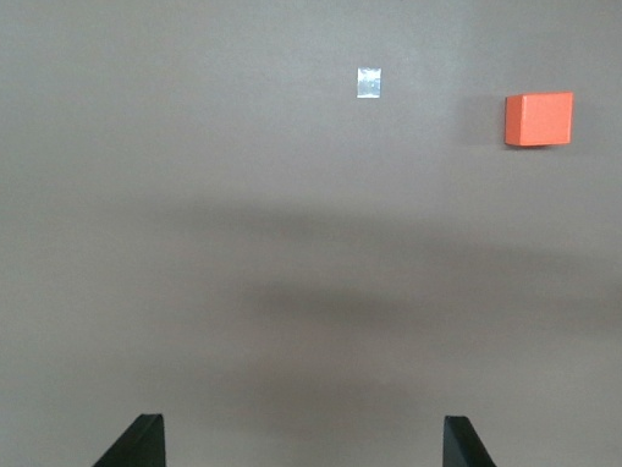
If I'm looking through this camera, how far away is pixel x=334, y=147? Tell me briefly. The depth of pixel x=334, y=147 is 516 millimeters.
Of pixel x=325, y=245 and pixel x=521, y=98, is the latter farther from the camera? no
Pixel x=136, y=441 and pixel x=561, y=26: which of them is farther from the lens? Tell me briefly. Of the two, pixel x=136, y=441 and pixel x=561, y=26, the farther is pixel x=561, y=26.
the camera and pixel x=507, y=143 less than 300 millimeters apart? no
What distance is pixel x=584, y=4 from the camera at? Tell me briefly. The depth of pixel x=584, y=4 is 467 millimeters.
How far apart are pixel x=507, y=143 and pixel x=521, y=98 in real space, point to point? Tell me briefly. The straight-line distance between pixel x=507, y=143 and pixel x=521, y=98 is 57 millimeters.
